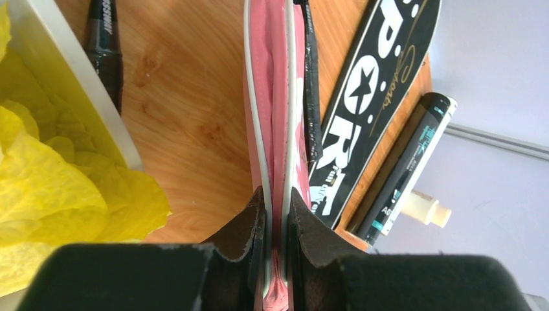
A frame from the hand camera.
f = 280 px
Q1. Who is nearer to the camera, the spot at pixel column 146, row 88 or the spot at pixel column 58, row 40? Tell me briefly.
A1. Closer: the spot at pixel column 58, row 40

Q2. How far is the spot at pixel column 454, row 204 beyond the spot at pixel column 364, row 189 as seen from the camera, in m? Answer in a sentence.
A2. The spot at pixel column 454, row 204 sits 0.181 m further back.

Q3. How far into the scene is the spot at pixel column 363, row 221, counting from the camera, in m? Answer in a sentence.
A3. I'd say 0.622 m.

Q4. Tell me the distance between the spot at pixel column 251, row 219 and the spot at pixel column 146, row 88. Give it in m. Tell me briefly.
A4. 0.181 m or so.

